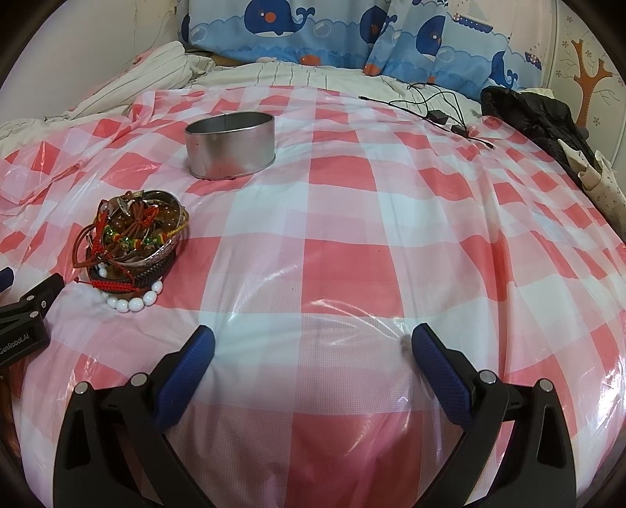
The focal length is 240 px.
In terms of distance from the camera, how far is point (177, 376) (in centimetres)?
6.8

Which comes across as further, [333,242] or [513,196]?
[513,196]

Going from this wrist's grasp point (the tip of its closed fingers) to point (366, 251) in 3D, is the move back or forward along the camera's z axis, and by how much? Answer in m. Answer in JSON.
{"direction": "forward", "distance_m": 0.023}

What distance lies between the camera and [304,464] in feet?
0.235

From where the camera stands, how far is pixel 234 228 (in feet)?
0.516

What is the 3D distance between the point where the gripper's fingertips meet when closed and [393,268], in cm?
6.0

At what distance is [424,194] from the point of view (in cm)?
19.3

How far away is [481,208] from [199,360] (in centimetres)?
24.8

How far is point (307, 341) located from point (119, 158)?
280mm

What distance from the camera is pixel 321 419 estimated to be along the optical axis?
3.41 inches

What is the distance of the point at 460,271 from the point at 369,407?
105 millimetres

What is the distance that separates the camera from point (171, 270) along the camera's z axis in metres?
0.137

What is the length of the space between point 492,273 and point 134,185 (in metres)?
0.318

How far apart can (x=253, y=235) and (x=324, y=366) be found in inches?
3.73

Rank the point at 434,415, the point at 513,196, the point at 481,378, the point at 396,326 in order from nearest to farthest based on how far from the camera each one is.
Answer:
the point at 481,378
the point at 434,415
the point at 396,326
the point at 513,196

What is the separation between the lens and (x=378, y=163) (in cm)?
21.8

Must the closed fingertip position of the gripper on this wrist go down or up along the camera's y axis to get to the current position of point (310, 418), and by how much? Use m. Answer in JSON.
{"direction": "down", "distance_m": 0.030}

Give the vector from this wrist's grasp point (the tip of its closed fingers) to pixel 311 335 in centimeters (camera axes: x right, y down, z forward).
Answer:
(-0.2, -0.1, -1.5)

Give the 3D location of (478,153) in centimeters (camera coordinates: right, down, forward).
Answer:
(24.6, -16.4, 27.2)

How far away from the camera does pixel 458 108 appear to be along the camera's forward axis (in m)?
0.582

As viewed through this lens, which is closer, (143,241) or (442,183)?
(143,241)

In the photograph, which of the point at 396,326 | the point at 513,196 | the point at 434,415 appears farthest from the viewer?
the point at 513,196

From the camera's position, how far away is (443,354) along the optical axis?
8.0cm

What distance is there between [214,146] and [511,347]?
0.891 feet

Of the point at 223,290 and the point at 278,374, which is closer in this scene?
the point at 278,374

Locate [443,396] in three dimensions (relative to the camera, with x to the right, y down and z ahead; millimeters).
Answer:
(51, 52, 74)

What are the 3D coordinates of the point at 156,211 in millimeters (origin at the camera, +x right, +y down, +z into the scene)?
(-108, -35, 138)
